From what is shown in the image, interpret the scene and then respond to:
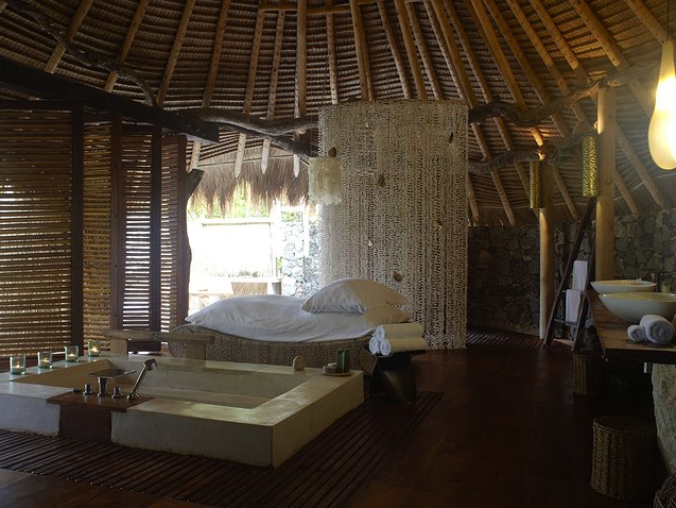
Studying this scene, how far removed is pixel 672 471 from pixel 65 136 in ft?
15.0

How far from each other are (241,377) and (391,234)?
2.58 m

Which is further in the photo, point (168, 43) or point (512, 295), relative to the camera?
point (512, 295)

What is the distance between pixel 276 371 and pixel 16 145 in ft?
9.00

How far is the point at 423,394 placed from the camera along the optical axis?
4406 millimetres

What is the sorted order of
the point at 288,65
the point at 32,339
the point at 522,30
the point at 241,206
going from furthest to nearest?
the point at 241,206 > the point at 288,65 > the point at 522,30 > the point at 32,339

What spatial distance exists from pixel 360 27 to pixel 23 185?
11.4 ft

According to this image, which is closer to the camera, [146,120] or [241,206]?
[146,120]

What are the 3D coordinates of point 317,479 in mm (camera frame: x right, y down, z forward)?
(-86, 961, 2758)

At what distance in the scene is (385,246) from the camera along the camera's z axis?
624 cm

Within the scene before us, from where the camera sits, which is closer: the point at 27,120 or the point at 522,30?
the point at 27,120

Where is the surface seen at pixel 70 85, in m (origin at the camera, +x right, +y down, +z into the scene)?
(-2.08, -1.31, 4.99)

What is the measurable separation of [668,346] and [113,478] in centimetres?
218

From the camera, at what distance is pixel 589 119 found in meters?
6.46

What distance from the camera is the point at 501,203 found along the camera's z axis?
8601mm

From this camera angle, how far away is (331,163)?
6.09 metres

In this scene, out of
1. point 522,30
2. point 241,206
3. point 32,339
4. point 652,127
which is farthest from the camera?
point 241,206

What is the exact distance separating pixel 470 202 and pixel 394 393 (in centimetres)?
504

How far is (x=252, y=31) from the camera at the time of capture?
21.3 ft

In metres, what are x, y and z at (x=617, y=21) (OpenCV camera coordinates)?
(2.19, -1.82, 5.14)

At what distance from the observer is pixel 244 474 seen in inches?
110

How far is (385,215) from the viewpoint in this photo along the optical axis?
20.5 ft

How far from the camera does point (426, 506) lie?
2.50 meters
